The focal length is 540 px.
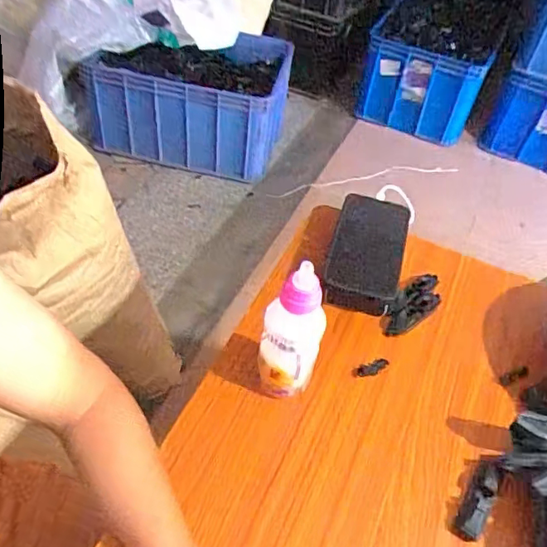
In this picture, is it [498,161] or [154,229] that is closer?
[154,229]

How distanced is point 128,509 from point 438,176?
182.5cm

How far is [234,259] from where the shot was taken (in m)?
1.537

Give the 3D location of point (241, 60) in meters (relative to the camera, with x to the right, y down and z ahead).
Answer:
(-0.112, -0.750, 1.882)

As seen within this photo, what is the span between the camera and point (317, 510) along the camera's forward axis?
1.478ft

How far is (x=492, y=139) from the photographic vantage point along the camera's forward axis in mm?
2259

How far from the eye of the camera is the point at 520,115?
2124 millimetres

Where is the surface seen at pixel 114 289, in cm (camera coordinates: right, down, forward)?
(-27.0, 2.7, 90.9)

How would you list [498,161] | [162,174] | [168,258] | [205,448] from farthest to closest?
1. [498,161]
2. [162,174]
3. [168,258]
4. [205,448]

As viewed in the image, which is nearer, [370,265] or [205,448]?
[205,448]

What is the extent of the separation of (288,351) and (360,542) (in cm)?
16.5

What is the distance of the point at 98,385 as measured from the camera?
0.441 meters

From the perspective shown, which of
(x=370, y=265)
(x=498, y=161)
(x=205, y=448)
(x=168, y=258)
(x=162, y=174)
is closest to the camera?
(x=205, y=448)

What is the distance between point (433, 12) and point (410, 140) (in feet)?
1.551

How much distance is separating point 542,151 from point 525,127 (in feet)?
0.410

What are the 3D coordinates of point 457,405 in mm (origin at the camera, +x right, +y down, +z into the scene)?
(181, 130, 527)

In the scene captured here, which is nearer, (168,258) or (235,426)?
(235,426)

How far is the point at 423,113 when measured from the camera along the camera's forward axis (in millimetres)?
2201

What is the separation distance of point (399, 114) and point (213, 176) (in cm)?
98.6

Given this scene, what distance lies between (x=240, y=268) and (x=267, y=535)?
1.111 m

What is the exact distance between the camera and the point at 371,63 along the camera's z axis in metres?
2.194

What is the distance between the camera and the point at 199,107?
5.503 ft

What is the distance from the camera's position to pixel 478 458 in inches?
19.34
